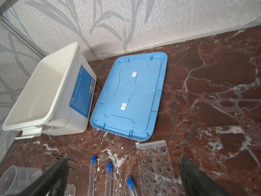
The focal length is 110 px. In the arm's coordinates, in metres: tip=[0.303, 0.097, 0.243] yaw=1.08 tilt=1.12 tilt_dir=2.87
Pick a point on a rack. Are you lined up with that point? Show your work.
Rack: at (156, 167)
Going straight down, the gripper lands at: (160, 173)
Error right in the image ≈ -0.008 m
Error up in the image ≈ 0.011 m
Image right, in the arm's axes = (cos(yaw), sin(yaw)) = (cos(1.08), sin(1.08)) = (0.471, 0.882)
Image up, in the arm's axes = (-sin(yaw), cos(yaw)) = (-0.882, 0.471)
Move = error right * image right + error up * image up = -0.008 * (0.471, 0.882) + 0.011 * (-0.882, 0.471) = (-0.013, -0.002) m
New position = tip + move = (0.303, 0.097) + (-0.013, -0.002) = (0.290, 0.095) m
Distance to move = sqrt((-0.013)^2 + (-0.002)^2) = 0.013 m
Lined up (within 0.02 m)? 0.013 < 0.02, so yes
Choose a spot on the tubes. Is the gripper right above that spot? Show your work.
Tubes: at (108, 176)
Going straight down, the gripper lands at: (160, 173)
Error right in the image ≈ -0.147 m
Error up in the image ≈ -0.004 m
Image right, in the arm's axes = (cos(yaw), sin(yaw)) = (cos(1.08), sin(1.08)) = (0.471, 0.882)
Image up, in the arm's axes = (-sin(yaw), cos(yaw)) = (-0.882, 0.471)
Move = error right * image right + error up * image up = -0.147 * (0.471, 0.882) + (-0.004) * (-0.882, 0.471) = (-0.066, -0.132) m
New position = tip + move = (0.303, 0.097) + (-0.066, -0.132) = (0.237, -0.035) m
Distance to move = sqrt((-0.066)^2 + (-0.132)^2) = 0.148 m
Lined up (within 0.02 m)? 0.148 >= 0.02, so no
